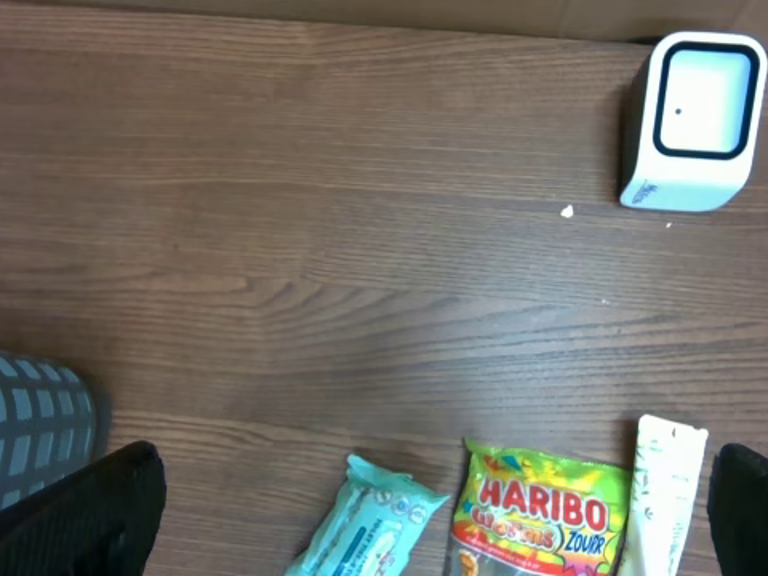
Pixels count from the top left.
1. Lateral shift needed to align the end effector with the white tube? Reply in plain English.
Roughly 187 mm to the right for the white tube.
2. Lateral shift needed to align the end effector with the teal packet? Reply in plain English.
Roughly 41 mm to the left for the teal packet.
3. Looking at this photo, what's the depth of the white tube? Reply in plain English.
Close to 400 mm.
4. Compute the depth of the teal packet in camera coordinates. Reply in plain English.
It's 390 mm away.
5. Does the hand have to go higher or lower in its camera image to point at the teal packet? Reply in plain English.
Head down to aim at the teal packet.
